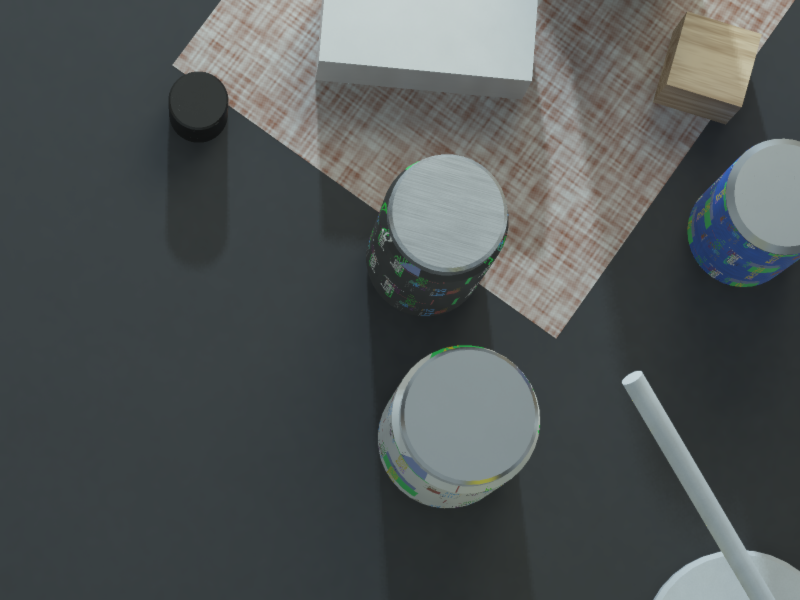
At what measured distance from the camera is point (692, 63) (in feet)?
4.933

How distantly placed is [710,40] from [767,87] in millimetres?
66

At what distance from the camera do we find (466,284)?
1.410m

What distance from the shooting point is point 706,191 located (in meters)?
1.505

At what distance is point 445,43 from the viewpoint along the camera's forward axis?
1.492m

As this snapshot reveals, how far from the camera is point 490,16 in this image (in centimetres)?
149.7

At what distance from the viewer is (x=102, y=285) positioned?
59.19 inches

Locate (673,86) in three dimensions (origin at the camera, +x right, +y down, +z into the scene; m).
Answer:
(0.161, -0.126, 1.501)

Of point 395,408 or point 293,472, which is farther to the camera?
point 293,472

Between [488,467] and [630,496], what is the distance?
169 mm

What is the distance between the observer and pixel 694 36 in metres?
1.506

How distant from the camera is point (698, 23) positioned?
4.946 ft

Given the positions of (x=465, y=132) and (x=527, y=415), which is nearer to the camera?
(x=527, y=415)

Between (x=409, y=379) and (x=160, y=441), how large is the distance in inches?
7.21

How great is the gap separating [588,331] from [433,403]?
0.183 metres

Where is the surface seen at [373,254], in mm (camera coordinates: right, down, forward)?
(-15, -26, 1458)
